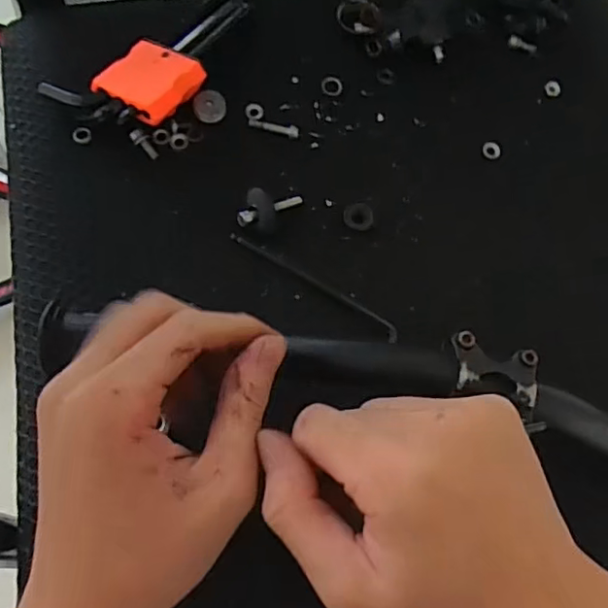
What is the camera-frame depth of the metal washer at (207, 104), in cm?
38.4
